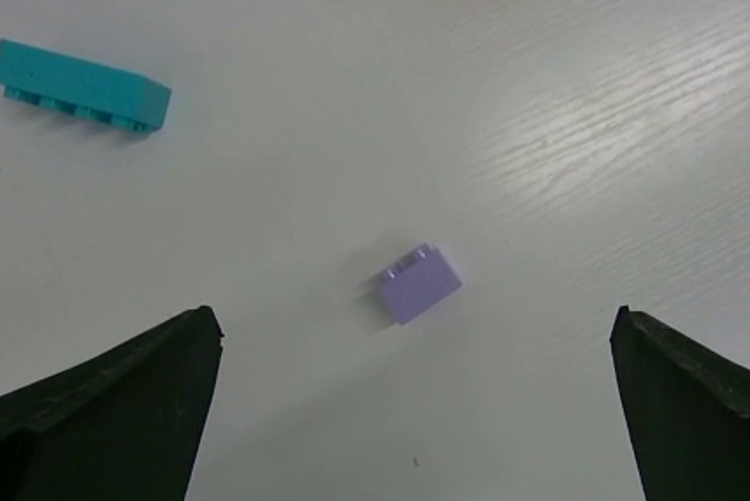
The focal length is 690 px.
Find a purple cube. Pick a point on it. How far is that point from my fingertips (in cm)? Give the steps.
Where the fingertips would meet: at (412, 325), depth ~ 14.9 cm
Purple cube: at (420, 282), depth ~ 29.4 cm
Forward = object depth - fingertip depth = 29.4 - 14.9 = 14.5 cm
Right of the fingertips ~ -0.3 cm
Down from the fingertips ~ -0.1 cm
Straight-line distance = sqrt(forward**2 + right**2 + down**2) = sqrt(14.5**2 + (-0.3)**2 + (-0.1)**2) = 14.5 cm
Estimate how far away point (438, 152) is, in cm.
32.2
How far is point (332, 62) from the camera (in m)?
0.321
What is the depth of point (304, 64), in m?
0.321
